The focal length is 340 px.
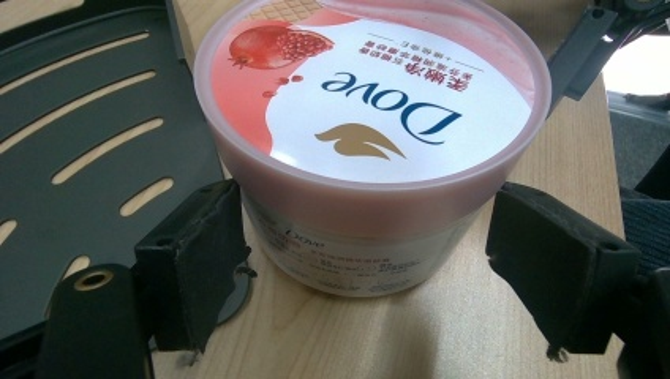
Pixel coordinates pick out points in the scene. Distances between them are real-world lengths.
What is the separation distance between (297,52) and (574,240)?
0.242 ft

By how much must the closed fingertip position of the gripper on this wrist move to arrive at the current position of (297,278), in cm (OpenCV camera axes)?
(-2.3, 2.6, 1.4)

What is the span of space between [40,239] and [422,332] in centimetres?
16.0

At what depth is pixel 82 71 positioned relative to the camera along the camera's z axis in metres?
0.20

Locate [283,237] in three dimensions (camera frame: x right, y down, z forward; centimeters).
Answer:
(-1.4, 1.3, 9.2)

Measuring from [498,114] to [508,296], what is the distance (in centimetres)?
8.7

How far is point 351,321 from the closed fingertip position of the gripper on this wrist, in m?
0.04

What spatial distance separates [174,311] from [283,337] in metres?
0.07

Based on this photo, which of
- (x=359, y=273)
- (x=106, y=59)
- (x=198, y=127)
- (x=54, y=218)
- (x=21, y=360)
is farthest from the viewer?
(x=106, y=59)

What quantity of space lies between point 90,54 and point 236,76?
185mm

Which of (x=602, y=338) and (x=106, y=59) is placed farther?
(x=106, y=59)

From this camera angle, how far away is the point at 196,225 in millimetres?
73

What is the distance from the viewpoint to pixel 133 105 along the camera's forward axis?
0.18 metres

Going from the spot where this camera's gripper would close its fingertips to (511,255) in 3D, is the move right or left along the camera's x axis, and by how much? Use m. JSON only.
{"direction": "right", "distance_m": 0.033}

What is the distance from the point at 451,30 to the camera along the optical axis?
9.1 cm

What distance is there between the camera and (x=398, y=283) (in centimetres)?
10.5

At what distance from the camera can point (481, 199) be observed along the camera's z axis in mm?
79

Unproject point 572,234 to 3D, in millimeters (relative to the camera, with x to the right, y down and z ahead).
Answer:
(45, 8, 65)

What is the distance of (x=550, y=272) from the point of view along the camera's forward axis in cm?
7.1

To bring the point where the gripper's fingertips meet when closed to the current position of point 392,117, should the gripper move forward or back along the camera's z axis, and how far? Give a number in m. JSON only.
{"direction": "back", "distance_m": 0.039}

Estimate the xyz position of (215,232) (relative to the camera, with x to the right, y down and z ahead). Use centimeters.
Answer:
(-2.8, 1.0, 7.9)

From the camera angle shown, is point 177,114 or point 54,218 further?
point 177,114

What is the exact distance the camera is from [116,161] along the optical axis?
164 mm

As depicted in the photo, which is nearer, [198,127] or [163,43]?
[198,127]

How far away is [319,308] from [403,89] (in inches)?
3.45

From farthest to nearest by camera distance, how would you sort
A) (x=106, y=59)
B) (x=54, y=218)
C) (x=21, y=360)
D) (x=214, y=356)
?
(x=106, y=59)
(x=54, y=218)
(x=214, y=356)
(x=21, y=360)

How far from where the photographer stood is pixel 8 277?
134 millimetres
